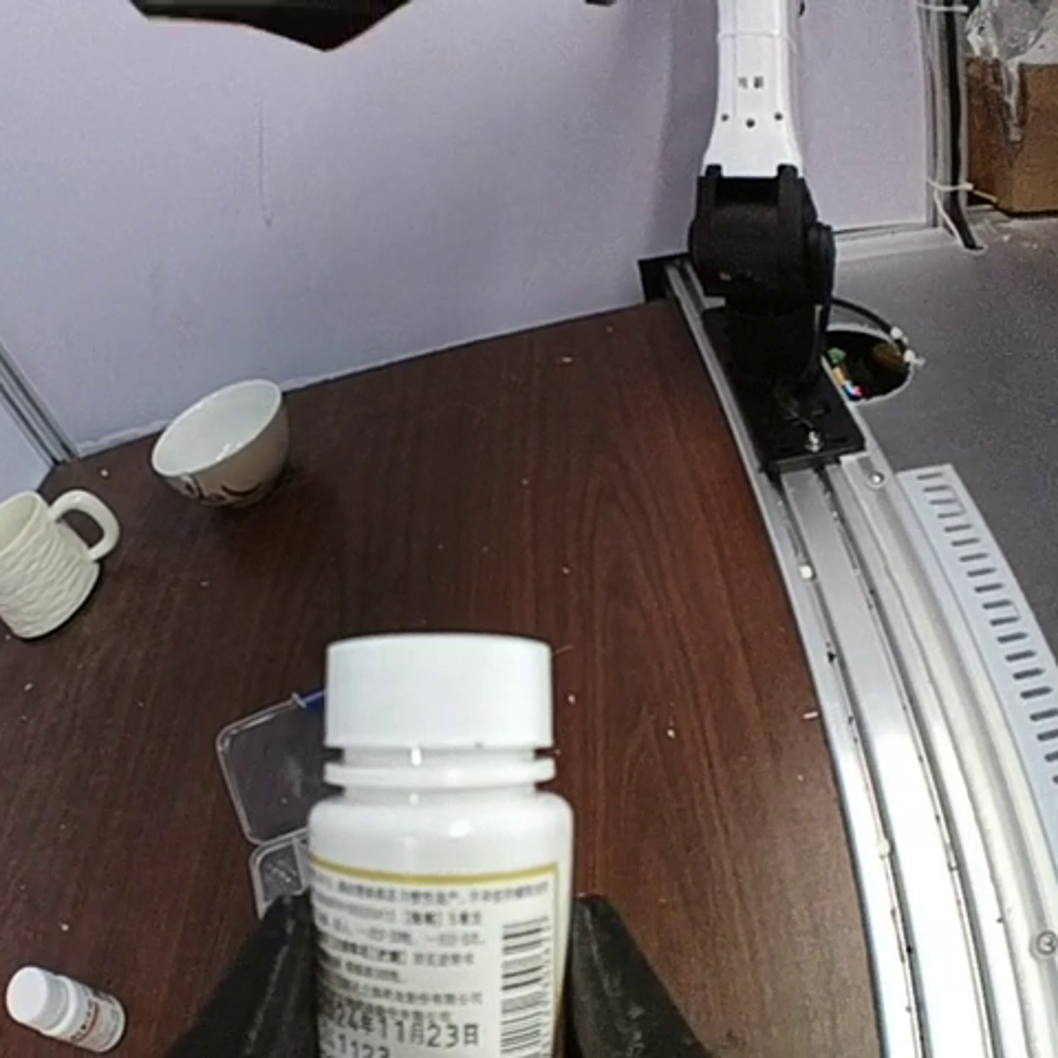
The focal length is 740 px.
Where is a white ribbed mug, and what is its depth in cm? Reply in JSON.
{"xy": [27, 563], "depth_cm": 52.6}
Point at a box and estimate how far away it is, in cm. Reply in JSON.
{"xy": [1017, 159], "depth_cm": 48.6}
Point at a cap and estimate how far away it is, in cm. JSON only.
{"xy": [428, 693], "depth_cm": 8.0}
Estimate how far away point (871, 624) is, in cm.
32.9
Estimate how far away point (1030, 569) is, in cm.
30.8
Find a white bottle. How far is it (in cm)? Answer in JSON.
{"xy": [444, 858], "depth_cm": 7.3}
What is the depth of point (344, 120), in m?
0.57
